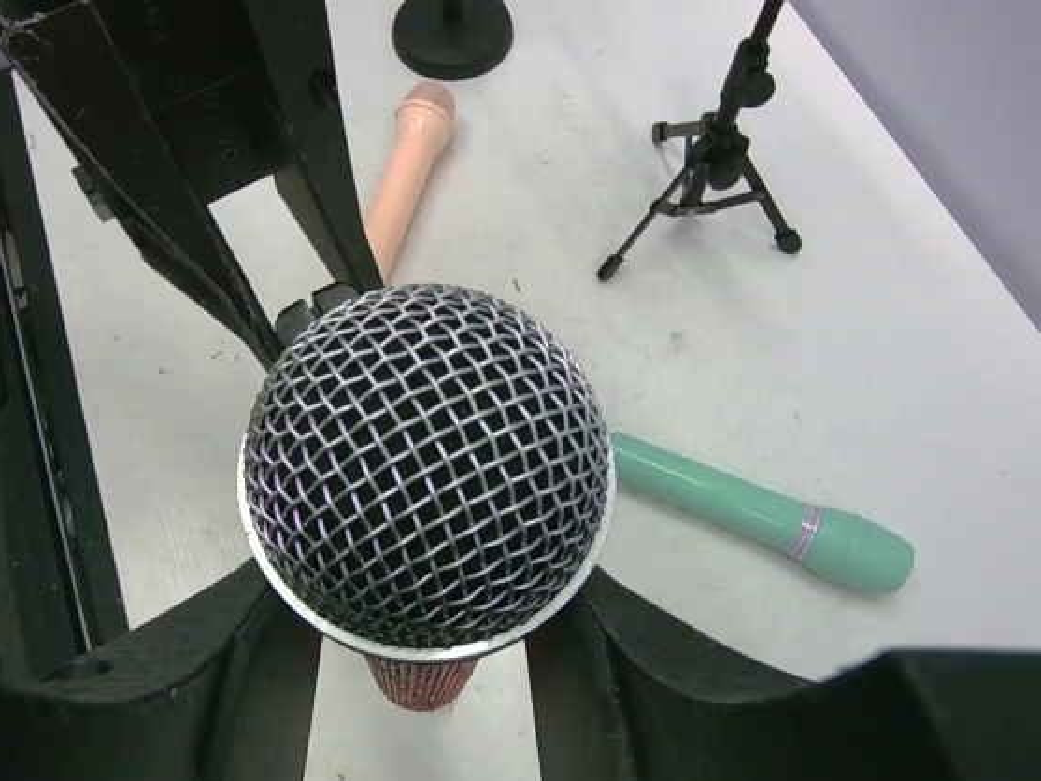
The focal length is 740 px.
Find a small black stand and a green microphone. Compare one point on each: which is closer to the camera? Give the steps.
Small black stand: at (449, 38), depth ≈ 65.2 cm
Green microphone: at (847, 550), depth ≈ 45.6 cm
Depths: 45.6 < 65.2
Closer to the camera: green microphone
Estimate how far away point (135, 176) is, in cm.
18.0
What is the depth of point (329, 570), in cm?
9.4
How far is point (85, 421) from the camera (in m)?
0.551
